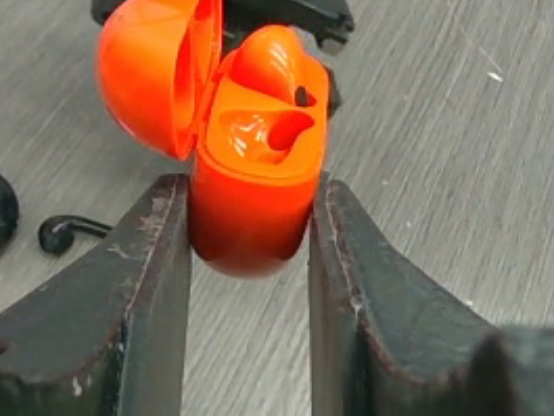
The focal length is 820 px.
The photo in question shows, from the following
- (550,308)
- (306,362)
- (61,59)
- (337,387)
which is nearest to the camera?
(337,387)

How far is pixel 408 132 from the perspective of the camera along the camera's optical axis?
1.338 feet

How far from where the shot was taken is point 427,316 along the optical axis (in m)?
0.087

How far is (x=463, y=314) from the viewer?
88 mm

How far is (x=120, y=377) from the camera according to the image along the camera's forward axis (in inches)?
2.92

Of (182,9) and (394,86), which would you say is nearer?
(182,9)

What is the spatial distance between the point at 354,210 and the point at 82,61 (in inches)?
12.42

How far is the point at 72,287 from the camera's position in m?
0.093

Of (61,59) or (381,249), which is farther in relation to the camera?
(61,59)

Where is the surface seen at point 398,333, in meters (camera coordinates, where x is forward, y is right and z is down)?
(0.081, 0.012, 0.012)

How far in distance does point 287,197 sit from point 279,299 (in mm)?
229

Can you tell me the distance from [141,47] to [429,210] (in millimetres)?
278

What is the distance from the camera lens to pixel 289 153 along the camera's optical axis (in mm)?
130

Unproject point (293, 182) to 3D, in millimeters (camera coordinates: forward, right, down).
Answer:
(125, 2, -4)

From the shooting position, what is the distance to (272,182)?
0.124m

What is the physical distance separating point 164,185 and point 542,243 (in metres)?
0.280

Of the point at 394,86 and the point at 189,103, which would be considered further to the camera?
the point at 394,86

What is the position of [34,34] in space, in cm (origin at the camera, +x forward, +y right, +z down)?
(42.0, -12.8, -9.1)

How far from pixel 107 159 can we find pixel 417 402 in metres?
0.344

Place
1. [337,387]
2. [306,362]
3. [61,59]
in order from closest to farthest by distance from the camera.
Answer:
[337,387], [306,362], [61,59]

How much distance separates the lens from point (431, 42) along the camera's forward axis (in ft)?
1.462

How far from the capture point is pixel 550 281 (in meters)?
0.370

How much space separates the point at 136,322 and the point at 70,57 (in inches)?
13.88
